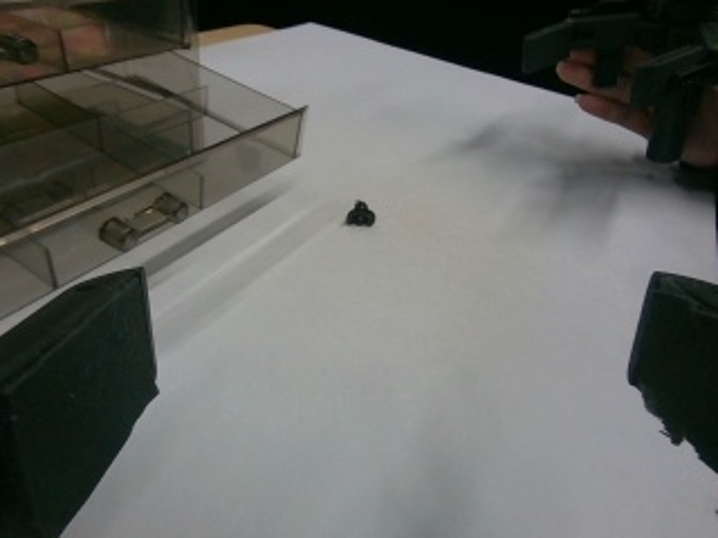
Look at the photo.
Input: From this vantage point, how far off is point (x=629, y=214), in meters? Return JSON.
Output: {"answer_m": 0.347}
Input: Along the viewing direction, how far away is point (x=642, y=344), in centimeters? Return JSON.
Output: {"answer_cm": 7.8}
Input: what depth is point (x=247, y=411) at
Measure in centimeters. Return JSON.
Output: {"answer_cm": 17.8}
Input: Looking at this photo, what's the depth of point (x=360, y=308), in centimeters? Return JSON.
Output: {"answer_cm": 23.0}
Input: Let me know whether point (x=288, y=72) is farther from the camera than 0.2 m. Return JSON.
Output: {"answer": true}
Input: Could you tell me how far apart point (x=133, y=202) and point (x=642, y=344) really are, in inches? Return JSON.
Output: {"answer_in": 6.7}
